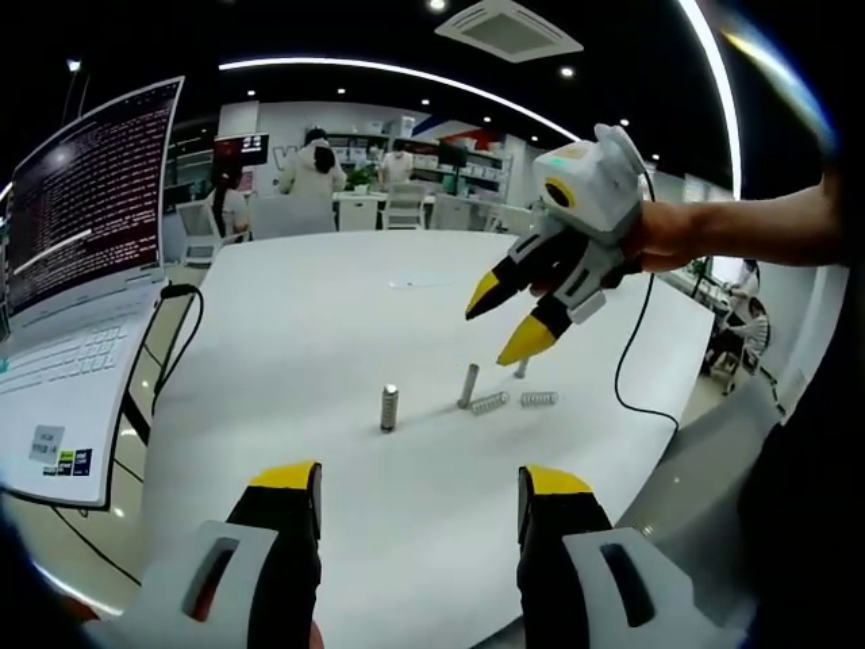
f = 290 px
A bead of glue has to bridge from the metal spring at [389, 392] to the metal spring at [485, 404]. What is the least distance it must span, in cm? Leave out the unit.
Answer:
9
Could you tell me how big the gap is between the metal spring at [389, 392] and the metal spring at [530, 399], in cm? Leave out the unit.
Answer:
16
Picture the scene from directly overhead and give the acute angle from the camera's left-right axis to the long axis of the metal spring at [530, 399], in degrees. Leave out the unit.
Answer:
8
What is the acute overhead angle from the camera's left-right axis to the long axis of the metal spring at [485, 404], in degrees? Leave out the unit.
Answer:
21
